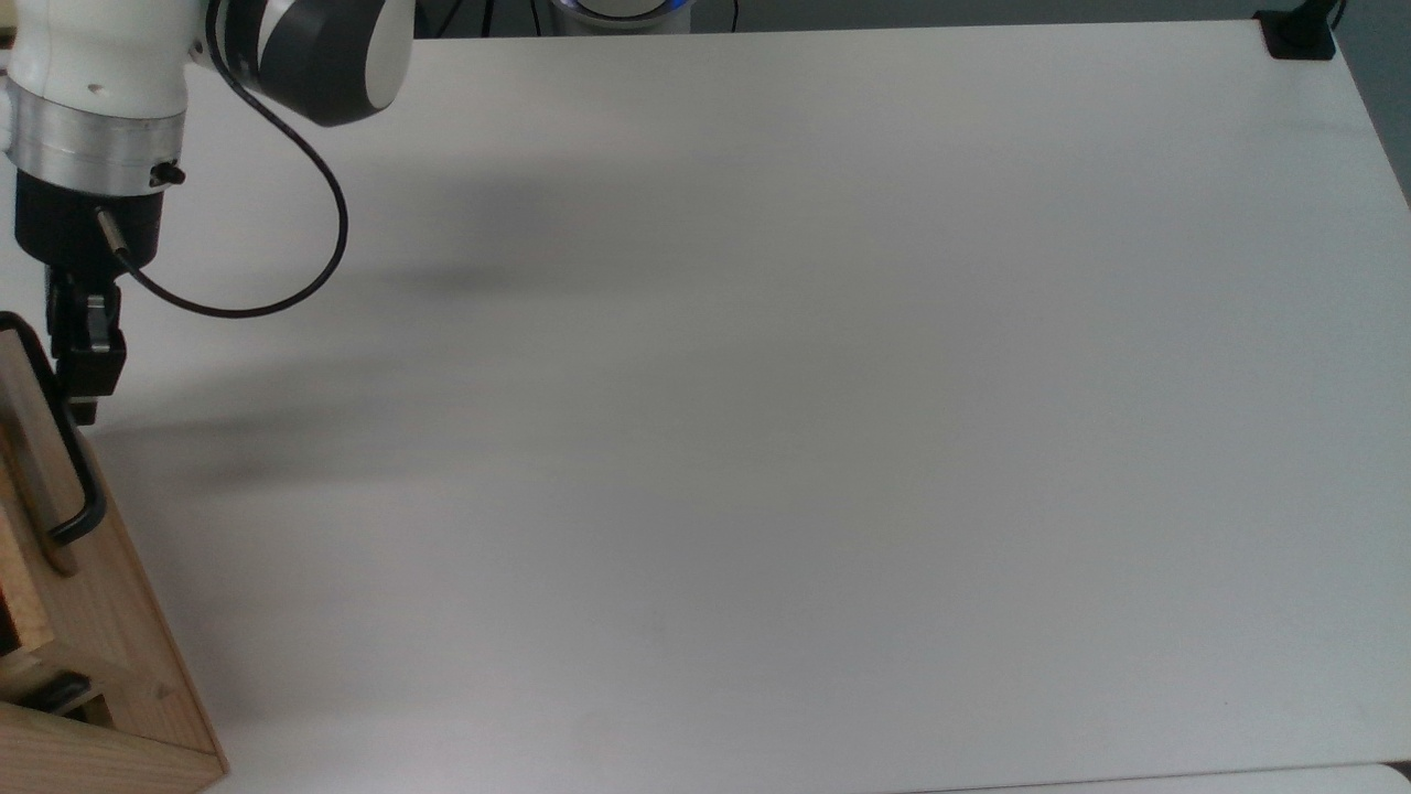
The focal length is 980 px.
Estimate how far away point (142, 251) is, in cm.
59.0
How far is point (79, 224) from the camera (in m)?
0.55
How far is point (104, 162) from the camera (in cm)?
53.5
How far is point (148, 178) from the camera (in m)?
0.56
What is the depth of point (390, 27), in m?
0.58
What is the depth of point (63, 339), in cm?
60.7
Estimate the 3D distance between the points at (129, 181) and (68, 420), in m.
0.18
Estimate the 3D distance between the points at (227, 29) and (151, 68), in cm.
5.8
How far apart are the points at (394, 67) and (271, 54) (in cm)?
6.8
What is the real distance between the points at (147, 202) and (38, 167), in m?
0.06
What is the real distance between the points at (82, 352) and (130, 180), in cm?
10.5
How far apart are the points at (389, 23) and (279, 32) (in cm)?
6.1
